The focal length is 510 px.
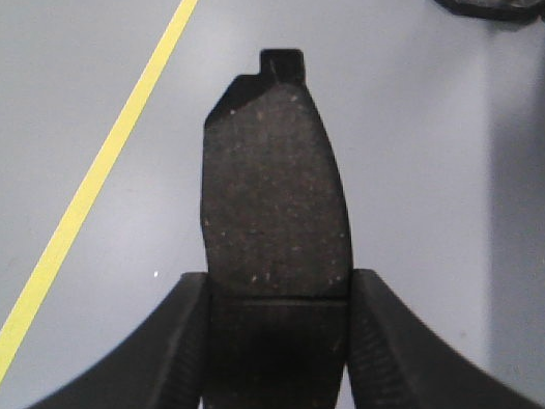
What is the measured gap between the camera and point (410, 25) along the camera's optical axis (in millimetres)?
1694

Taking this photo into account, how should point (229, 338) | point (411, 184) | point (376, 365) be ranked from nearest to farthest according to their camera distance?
point (376, 365)
point (229, 338)
point (411, 184)

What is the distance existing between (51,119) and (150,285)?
622mm

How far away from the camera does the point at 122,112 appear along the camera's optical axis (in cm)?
148.5

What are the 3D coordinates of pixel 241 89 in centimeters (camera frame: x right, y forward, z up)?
(-0.7, 12.2, 2.8)

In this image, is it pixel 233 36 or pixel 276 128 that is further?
pixel 233 36

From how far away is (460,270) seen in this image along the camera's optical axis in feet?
3.948

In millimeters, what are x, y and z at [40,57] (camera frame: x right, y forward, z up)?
(-730, 1616, 464)

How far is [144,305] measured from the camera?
45.62 inches

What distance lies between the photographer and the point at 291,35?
5.478 feet

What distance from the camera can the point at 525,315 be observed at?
1.143 metres

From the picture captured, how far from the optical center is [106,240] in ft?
4.108

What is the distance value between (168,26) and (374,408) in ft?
5.785

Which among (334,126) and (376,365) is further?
(334,126)

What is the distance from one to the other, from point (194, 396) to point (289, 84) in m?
0.071

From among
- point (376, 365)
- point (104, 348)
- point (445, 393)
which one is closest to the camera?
point (445, 393)

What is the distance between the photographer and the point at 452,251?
1230 millimetres

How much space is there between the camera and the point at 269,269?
11.9 cm

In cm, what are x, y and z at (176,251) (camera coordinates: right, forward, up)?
(-22.9, 123.3, -11.3)

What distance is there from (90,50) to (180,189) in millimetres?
644

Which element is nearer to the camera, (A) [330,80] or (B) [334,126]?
(B) [334,126]

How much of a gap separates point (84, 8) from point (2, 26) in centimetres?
26.8

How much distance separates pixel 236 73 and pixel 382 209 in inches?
24.93
